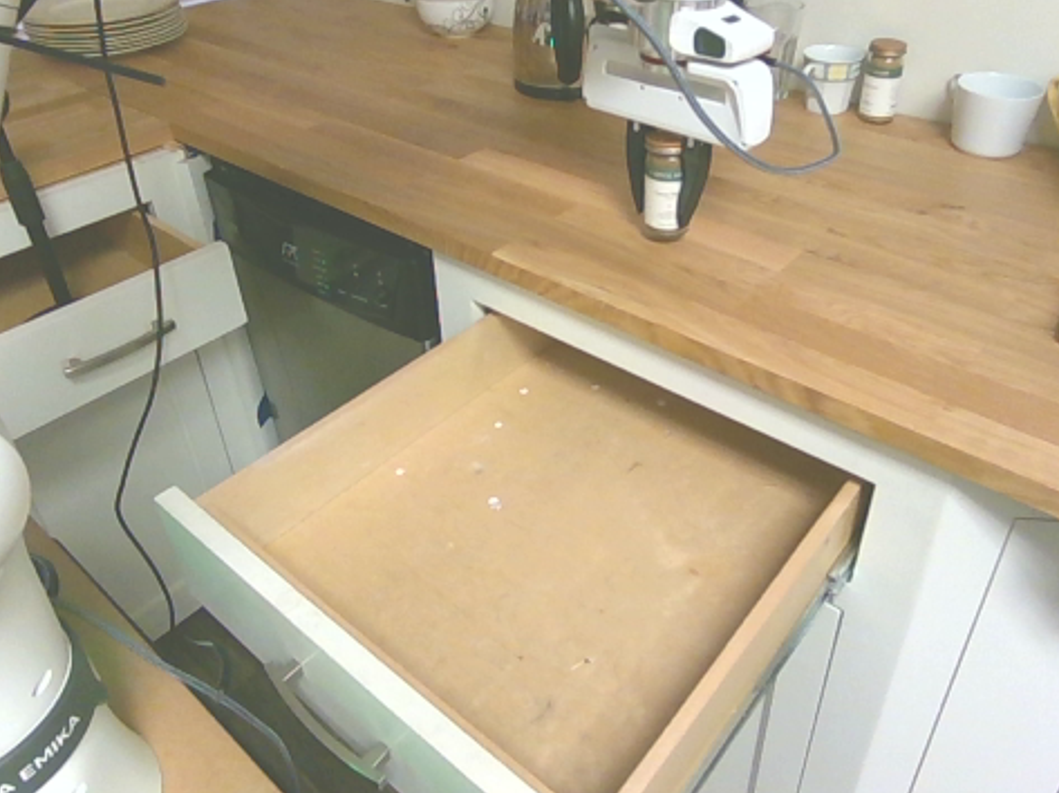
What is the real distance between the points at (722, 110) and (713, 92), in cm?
1.8
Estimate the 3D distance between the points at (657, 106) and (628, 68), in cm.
4.8
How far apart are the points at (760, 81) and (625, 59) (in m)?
0.139
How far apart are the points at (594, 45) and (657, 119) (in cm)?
9.8
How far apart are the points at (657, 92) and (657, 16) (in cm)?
8.1
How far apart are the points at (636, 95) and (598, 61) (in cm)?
5.4
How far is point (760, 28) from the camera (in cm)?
74.7
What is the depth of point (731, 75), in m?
0.738
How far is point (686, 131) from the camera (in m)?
0.805
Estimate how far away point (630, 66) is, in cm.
82.4
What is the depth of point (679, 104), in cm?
79.7
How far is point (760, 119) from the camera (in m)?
0.756
